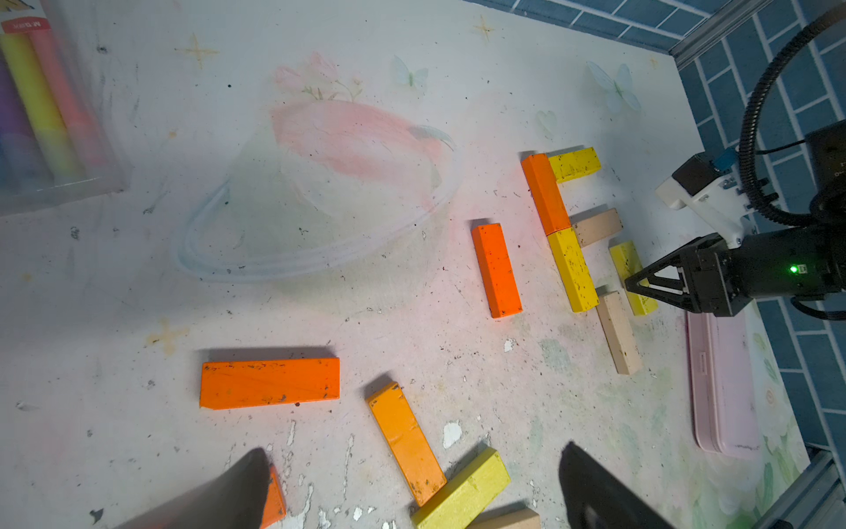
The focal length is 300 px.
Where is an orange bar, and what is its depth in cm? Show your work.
Position in the image: (389, 404)
Edge pixels: (381, 390), (433, 494)
Span in the image = sqrt((433 - 381)^2 + (494 - 390)^2) = 116 px
True span: about 8.8 cm
Depth = focal length * true span / span in the image = 300 * 8.8 / 116 = 22.8 cm
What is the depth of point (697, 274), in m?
0.29
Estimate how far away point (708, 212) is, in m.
0.29
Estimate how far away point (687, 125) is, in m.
0.54
